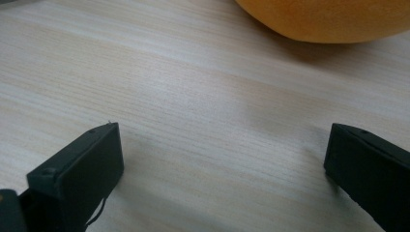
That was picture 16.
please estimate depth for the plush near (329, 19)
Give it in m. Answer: 0.086
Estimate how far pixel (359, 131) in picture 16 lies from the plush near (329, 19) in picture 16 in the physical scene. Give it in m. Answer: 0.047
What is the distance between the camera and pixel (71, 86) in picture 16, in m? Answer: 0.118
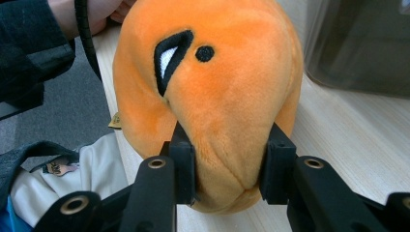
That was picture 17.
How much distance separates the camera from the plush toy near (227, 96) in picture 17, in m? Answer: 0.068
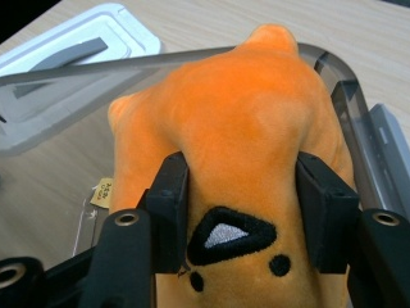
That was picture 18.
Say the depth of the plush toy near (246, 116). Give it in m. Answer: 0.082
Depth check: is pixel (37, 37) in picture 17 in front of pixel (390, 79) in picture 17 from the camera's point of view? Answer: nope
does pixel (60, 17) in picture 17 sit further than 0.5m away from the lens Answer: nope
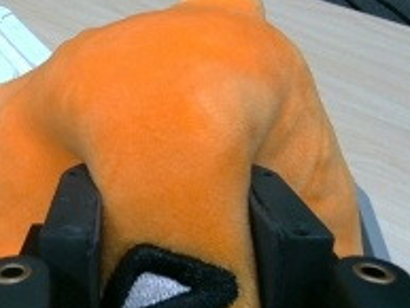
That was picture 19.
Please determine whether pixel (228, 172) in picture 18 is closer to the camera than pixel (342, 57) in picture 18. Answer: yep
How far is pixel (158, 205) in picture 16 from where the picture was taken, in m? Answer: 0.092
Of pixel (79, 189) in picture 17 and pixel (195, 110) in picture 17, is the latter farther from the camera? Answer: nope
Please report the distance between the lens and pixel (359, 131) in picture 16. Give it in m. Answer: 0.074
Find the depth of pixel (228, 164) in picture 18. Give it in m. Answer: 0.081
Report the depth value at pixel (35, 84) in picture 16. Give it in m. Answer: 0.119
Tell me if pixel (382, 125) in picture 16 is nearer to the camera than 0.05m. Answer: nope
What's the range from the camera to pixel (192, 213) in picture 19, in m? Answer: 0.076
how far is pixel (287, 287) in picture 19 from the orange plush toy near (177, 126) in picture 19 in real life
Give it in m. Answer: 0.031
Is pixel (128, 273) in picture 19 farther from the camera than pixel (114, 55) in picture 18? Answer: nope
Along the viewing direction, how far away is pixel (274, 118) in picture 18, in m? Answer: 0.082
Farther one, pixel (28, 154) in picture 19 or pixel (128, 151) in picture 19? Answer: pixel (28, 154) in picture 19
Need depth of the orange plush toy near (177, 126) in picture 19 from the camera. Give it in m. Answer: 0.078
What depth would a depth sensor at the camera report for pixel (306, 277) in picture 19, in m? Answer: 0.075
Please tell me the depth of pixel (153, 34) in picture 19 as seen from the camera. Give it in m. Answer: 0.090
